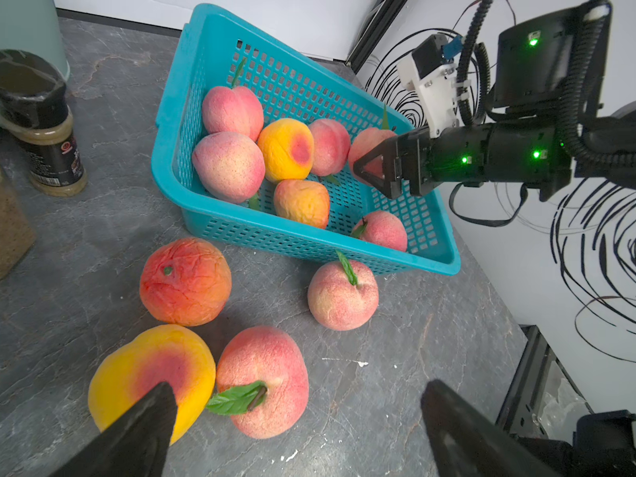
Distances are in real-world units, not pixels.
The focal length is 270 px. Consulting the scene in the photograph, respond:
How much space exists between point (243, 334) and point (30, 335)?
0.510 ft

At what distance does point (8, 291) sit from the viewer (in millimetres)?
183

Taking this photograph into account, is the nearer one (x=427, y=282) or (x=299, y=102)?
(x=299, y=102)

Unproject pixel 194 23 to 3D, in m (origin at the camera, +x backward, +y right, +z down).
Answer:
(-0.267, -0.128, -0.207)

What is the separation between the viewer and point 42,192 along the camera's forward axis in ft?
0.722

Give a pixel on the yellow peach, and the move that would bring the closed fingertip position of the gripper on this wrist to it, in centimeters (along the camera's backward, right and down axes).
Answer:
(150,371), offset (-6.5, -9.8, 2.7)

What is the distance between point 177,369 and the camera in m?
0.167

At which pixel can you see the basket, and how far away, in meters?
[175, 125], 0.202 meters

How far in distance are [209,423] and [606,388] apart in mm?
750

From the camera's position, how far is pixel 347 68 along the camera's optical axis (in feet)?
2.350

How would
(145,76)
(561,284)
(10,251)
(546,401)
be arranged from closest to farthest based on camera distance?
(10,251), (145,76), (546,401), (561,284)

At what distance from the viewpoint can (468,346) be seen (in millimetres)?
462

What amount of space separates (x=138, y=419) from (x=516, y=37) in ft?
1.111

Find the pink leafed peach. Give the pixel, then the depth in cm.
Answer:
(263,375), 20.0 cm

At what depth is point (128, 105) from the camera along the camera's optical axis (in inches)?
11.97

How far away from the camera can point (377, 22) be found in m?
0.667

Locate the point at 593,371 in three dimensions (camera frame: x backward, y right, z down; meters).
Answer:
(-0.571, 0.543, 0.248)

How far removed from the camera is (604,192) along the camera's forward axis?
0.502m

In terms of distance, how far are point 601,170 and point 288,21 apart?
0.576m

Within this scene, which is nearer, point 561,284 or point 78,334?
point 78,334
